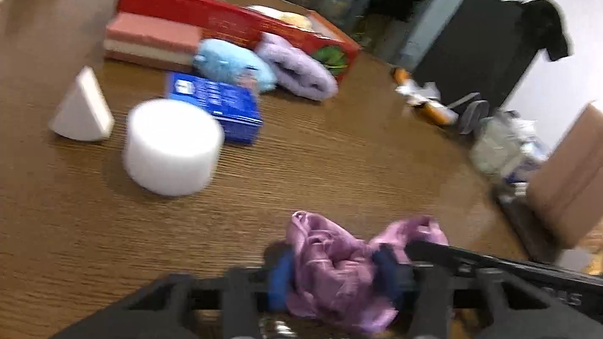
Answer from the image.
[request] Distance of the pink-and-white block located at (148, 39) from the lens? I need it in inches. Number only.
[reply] 9.3
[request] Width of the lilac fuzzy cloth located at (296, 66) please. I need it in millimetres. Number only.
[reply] 47
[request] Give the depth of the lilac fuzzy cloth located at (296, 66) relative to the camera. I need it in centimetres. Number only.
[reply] 32.9
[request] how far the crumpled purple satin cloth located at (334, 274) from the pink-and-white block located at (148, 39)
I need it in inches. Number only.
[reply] 10.4
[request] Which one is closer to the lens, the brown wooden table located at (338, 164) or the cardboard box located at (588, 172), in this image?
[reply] brown wooden table
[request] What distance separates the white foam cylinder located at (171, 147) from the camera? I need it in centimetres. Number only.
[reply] 15.0
